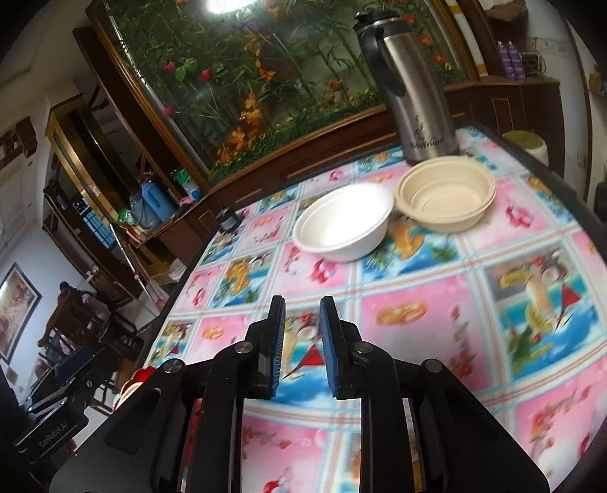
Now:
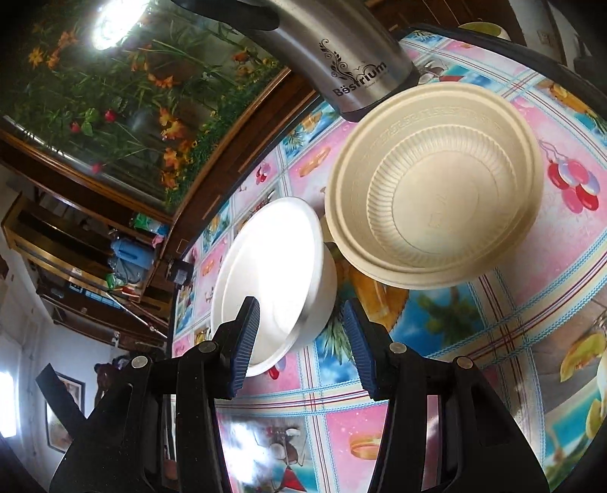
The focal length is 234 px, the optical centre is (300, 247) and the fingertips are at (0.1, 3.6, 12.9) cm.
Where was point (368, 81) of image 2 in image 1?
[430, 146]
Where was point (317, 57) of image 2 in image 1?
[410, 122]
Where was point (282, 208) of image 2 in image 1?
[366, 187]
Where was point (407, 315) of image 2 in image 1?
[421, 250]
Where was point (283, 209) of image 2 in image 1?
[367, 188]
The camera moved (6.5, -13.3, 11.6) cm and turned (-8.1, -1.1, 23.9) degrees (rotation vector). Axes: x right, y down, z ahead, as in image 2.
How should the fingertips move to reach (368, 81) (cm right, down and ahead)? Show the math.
Same point in image 1: (430, 146)
Lens distortion: too large to triangulate
Estimated depth ≈ 17.9 cm
Right of the camera ≈ 6.6 cm
Down from the camera ≈ -16.3 cm
Offset = (right, down, depth) - fingertips = (6.6, -16.3, 17.9) - (0.1, 3.6, 12.9) = (6.5, -19.9, 5.0) cm
Would closing now pinch that exact spot? no
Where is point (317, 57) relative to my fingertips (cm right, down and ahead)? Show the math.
Same point in image 1: (410, 122)
Lens distortion: too large to triangulate
Estimated depth ≈ 16.6 cm
Right of the camera ≈ 1.6 cm
Down from the camera ≈ -18.0 cm
Offset = (right, down, depth) - fingertips = (1.6, -18.0, 16.6) - (0.1, 3.6, 12.9) = (1.5, -21.6, 3.7) cm
Would closing now pinch that exact spot? no
